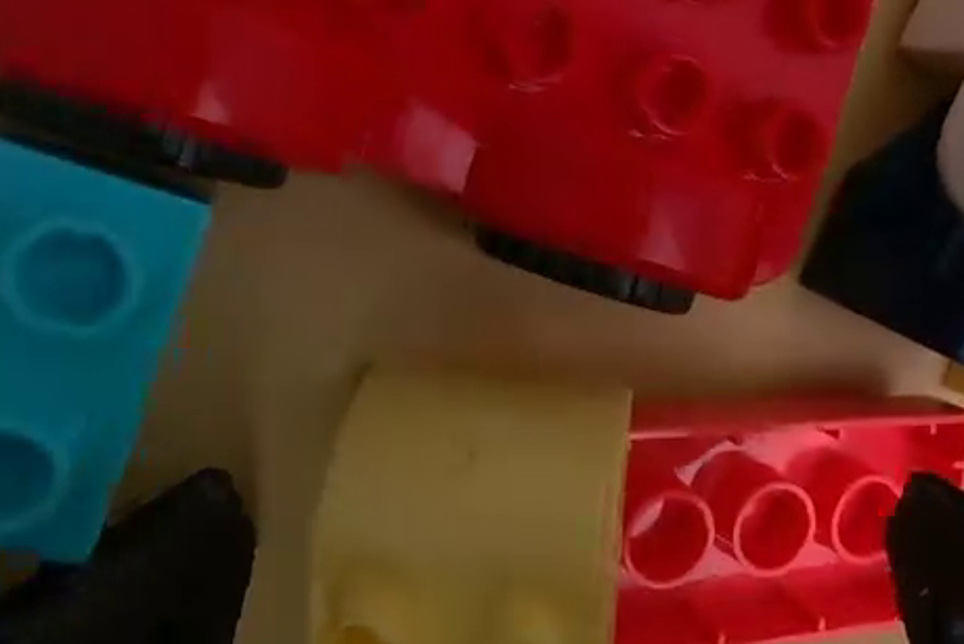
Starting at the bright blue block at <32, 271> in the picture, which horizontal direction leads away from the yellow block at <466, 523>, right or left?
Left
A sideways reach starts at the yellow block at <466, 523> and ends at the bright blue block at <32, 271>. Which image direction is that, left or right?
Left
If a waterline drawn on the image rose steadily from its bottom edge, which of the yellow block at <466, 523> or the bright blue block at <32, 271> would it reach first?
The yellow block
